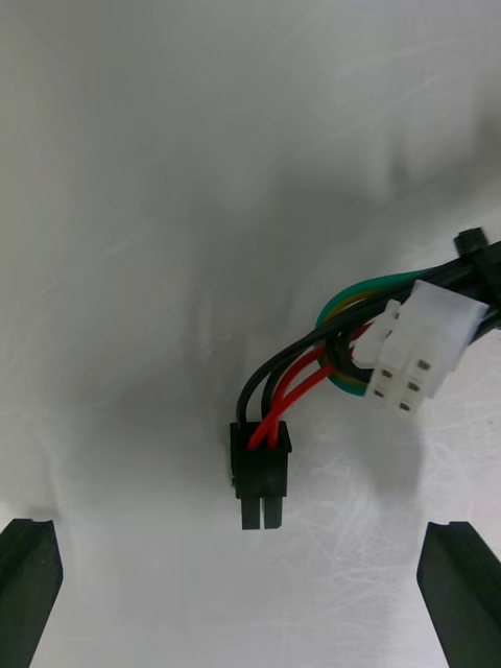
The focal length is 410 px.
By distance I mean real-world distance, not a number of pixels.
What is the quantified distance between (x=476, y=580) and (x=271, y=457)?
47 millimetres

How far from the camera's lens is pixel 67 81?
79 mm

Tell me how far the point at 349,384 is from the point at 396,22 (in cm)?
7.3

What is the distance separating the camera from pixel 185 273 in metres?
0.092

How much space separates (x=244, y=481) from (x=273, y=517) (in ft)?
0.045

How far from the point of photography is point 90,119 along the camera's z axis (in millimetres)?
82

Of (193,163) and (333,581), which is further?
(333,581)

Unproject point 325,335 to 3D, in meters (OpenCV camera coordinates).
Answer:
(0.016, 0.000, 0.084)

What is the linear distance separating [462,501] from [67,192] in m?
0.131

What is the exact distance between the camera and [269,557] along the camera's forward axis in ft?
0.393

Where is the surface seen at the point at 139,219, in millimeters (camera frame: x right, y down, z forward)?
(-23, -25, 88)

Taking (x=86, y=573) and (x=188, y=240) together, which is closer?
(x=188, y=240)

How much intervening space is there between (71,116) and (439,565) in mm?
124

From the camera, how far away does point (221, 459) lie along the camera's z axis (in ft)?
0.355

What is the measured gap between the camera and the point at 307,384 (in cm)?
9.0

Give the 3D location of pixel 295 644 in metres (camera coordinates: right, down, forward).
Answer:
(0.017, 0.101, 0.132)

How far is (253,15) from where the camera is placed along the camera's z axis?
0.255ft

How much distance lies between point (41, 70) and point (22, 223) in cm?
3.0

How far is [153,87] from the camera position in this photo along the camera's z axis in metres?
0.081

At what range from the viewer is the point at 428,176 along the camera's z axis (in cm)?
8.8
